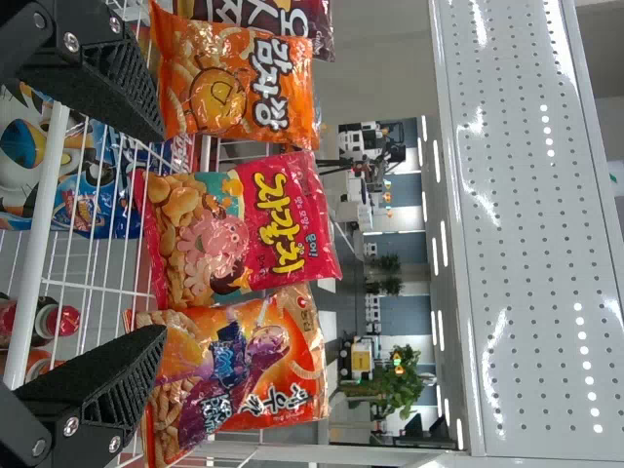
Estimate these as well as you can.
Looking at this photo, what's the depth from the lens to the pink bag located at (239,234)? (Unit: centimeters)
Estimated at 45.0 centimeters.

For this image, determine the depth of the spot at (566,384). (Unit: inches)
Somewhere near 16.6 inches.

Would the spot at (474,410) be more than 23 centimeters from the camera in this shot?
yes

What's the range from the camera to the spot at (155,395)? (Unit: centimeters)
Roughly 39.3 centimeters from the viewpoint.

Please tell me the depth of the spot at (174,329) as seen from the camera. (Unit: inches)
The depth is 15.8 inches.

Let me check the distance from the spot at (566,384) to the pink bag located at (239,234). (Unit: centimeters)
That's roughly 40.4 centimeters.

